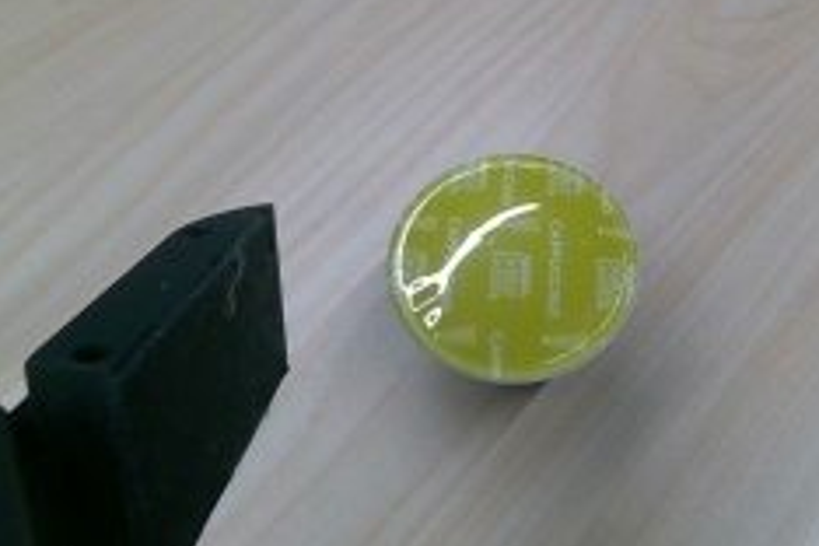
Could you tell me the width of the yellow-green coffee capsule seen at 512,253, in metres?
I'd say 0.051 m.

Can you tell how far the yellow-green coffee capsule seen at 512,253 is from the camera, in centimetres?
The yellow-green coffee capsule seen at 512,253 sits about 15.9 cm away.

